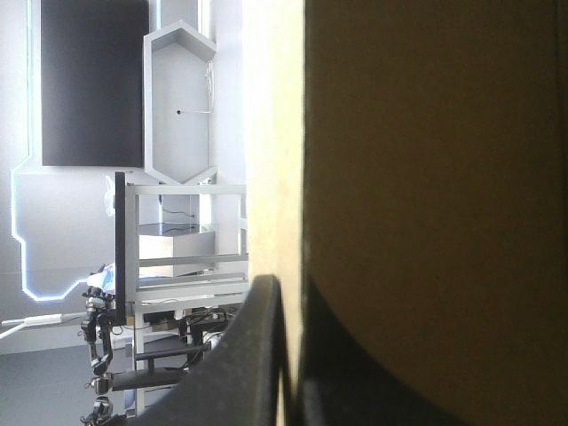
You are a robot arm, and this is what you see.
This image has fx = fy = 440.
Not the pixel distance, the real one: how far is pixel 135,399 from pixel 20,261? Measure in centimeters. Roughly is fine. 275 cm
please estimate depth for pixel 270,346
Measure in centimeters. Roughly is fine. 8 cm
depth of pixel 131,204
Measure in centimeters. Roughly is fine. 247 cm
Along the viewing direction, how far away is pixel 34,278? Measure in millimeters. 4835 mm
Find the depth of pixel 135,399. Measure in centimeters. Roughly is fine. 298 cm
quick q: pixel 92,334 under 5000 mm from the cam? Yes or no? Yes
